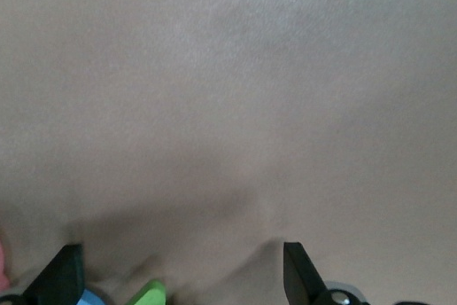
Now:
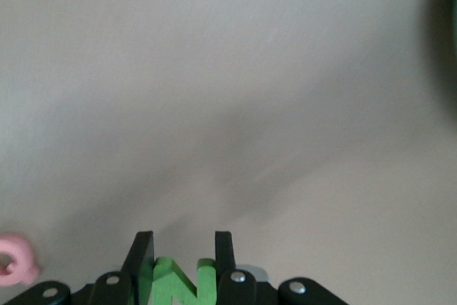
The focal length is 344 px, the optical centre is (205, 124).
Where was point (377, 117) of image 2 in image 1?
out of view
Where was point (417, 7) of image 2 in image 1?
out of view
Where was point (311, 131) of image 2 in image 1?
[412, 99]
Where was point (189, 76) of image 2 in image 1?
[261, 10]
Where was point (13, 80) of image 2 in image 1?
out of view
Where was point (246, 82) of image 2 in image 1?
[334, 25]
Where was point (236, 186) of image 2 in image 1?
[311, 170]
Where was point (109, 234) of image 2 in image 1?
[125, 232]
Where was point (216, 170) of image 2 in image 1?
[286, 144]
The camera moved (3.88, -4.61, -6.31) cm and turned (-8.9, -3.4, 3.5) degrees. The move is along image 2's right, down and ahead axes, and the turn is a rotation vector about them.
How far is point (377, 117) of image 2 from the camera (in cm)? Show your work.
Match in image 1: out of view, so can't triangulate
Depth by eye ≈ 21.1 cm
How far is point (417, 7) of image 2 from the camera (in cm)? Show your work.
Match in image 1: out of view, so can't triangulate
Depth by eye ≈ 19.7 cm
